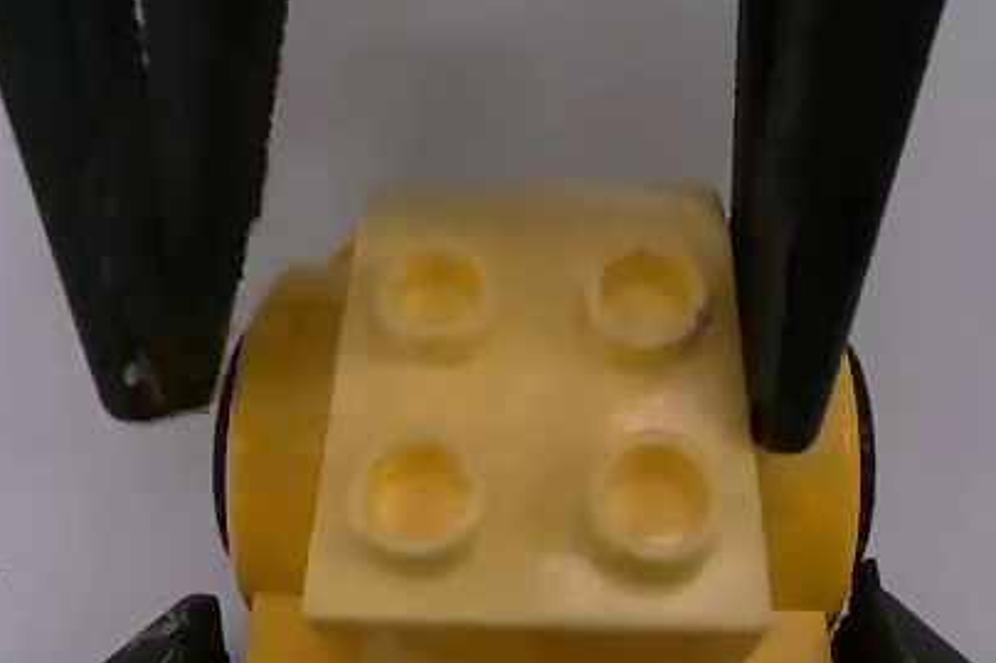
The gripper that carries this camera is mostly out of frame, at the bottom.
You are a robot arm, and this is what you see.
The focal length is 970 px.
1. lateral/vertical alignment correction for the pale yellow block at (536, 536)
(in cm) Roughly is fine. Reply in plain English.
Lining the jaws up with the pale yellow block at (536, 536) requires a translation of 0 cm to the right and 3 cm up.
2. Tell me how far into the scene the pale yellow block at (536, 536) sits, measured from the camera. (in cm) Roughly is fine. Reply in plain English.
The distance between the lens and the pale yellow block at (536, 536) is 7 cm.
